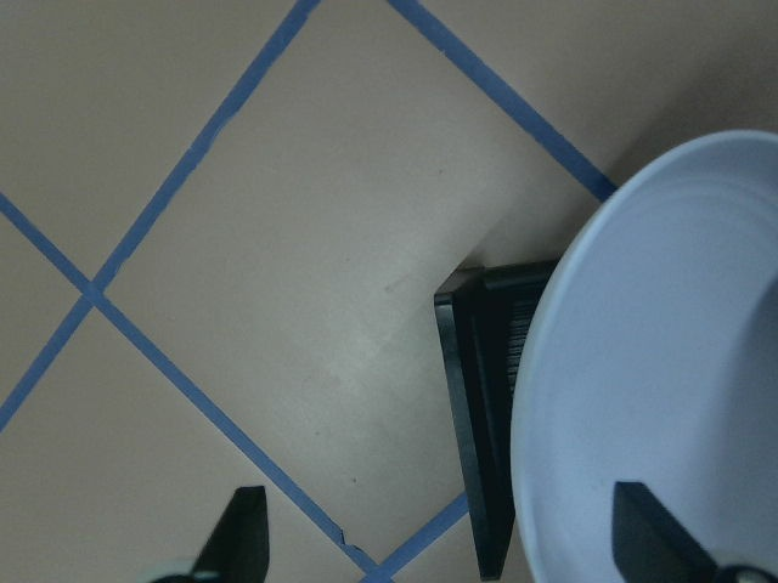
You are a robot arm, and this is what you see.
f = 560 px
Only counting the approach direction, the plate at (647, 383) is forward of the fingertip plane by 5.9 cm.
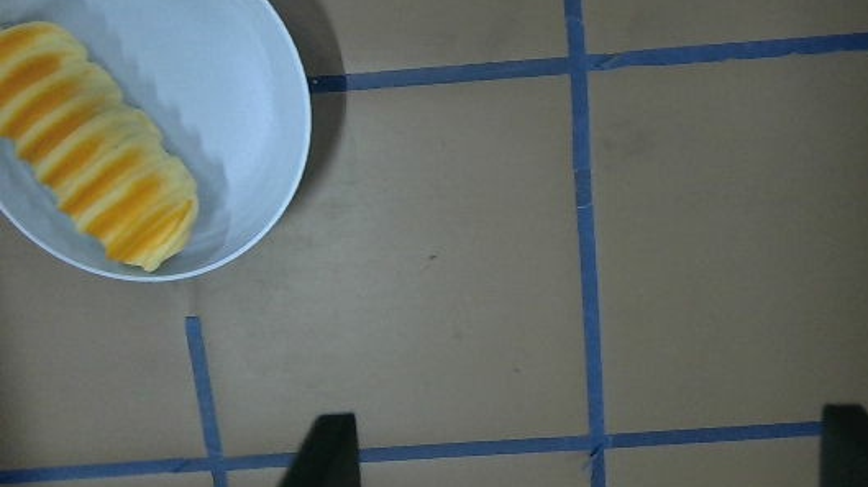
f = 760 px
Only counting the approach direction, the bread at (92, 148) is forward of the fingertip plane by 25.7 cm.
